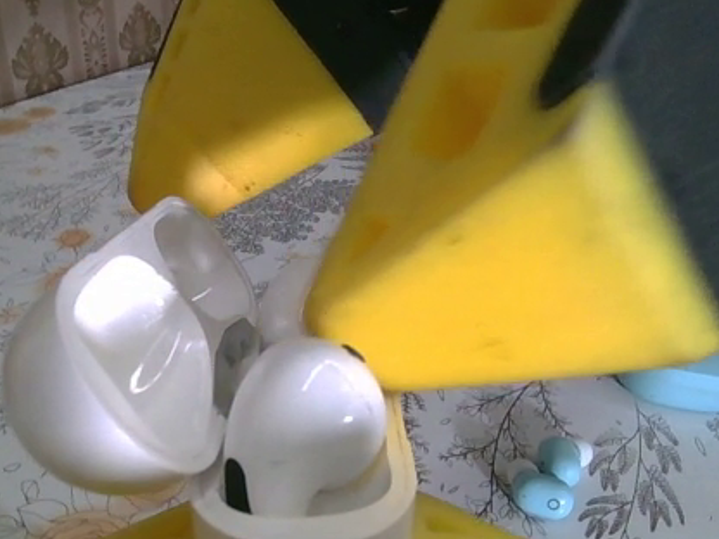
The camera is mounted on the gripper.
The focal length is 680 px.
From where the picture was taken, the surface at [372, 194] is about 2.8 in away.
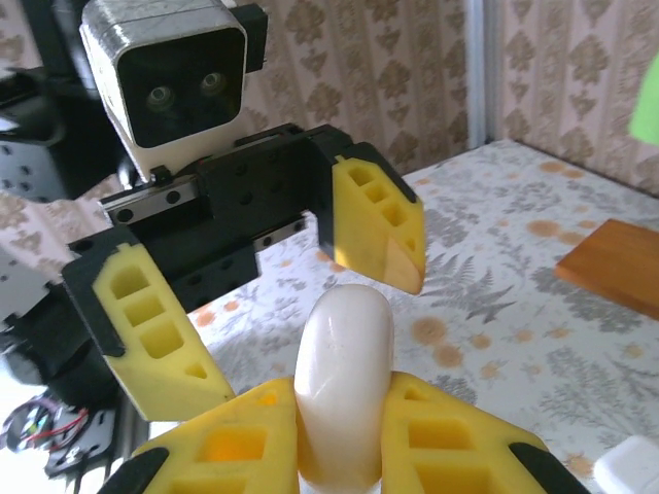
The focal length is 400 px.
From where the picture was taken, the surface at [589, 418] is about 13.3 in away.
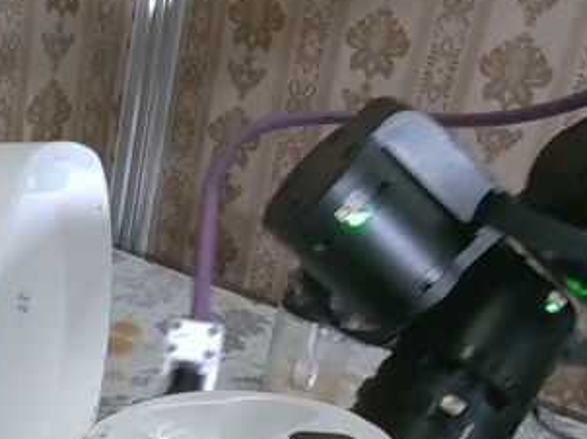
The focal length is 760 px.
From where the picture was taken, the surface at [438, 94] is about 30.8 in away.
